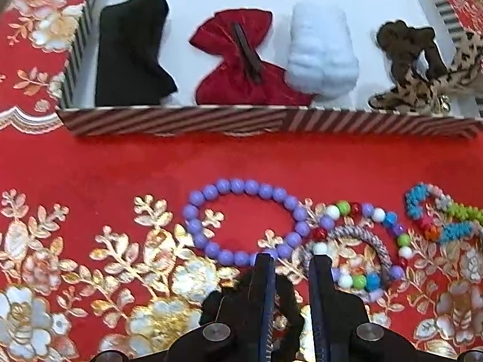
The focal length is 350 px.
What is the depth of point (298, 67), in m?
0.227
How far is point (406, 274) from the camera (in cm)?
23.1
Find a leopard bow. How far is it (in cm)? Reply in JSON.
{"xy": [435, 84], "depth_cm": 26.8}
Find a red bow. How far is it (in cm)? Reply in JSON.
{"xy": [235, 57], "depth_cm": 23.7}
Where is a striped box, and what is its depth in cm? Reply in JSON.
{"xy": [270, 124], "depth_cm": 22.8}
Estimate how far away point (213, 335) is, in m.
0.076
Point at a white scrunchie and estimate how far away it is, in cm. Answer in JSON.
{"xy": [322, 57], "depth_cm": 22.6}
